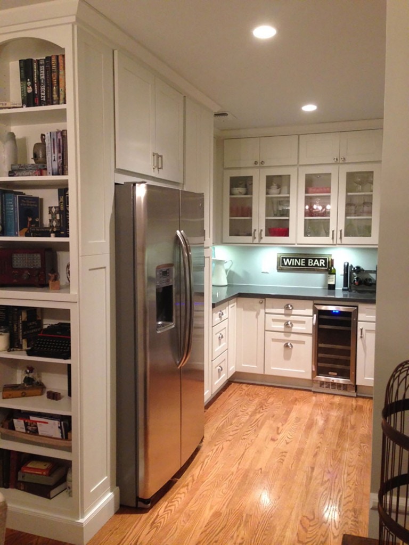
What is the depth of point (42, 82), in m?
2.207
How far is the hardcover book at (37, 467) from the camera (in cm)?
244.7
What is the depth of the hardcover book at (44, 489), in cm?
241.2
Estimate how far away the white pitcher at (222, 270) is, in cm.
489.8
